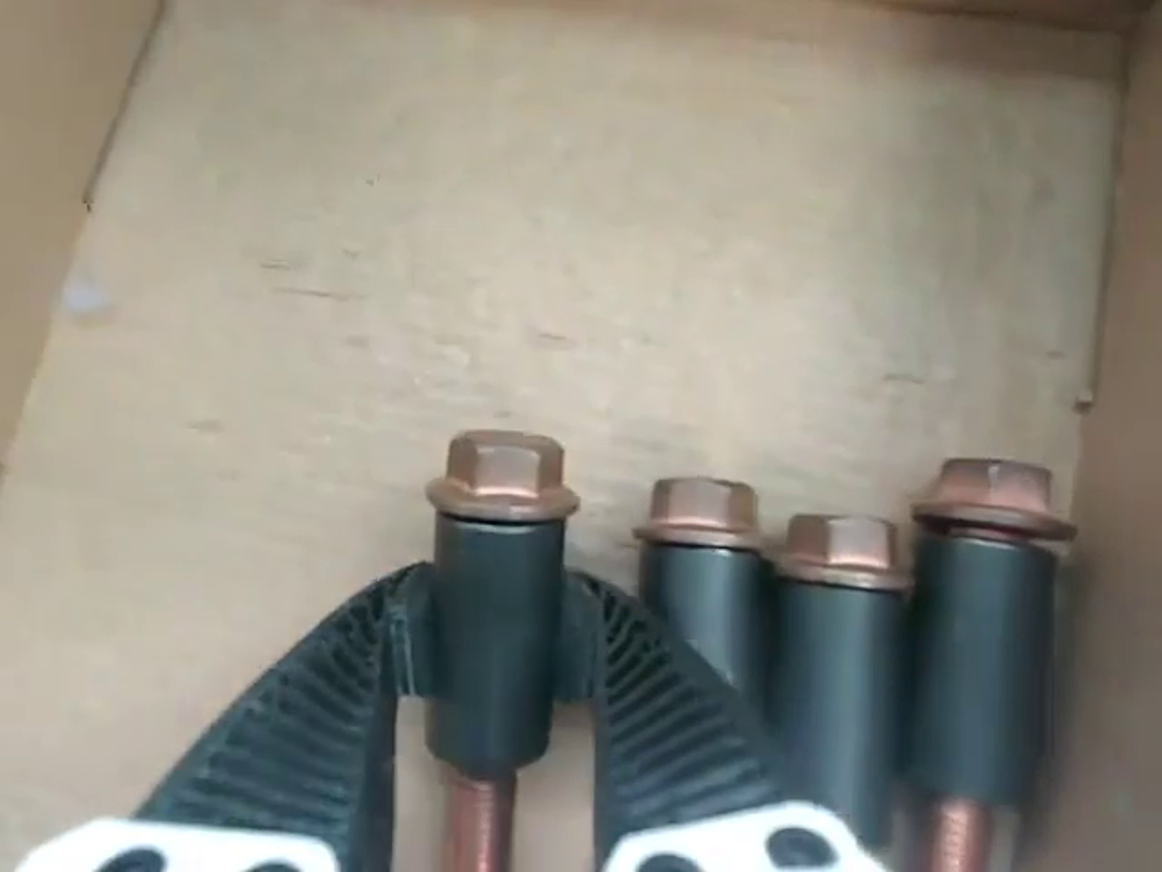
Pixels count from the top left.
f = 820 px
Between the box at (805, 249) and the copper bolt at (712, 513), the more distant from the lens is the box.
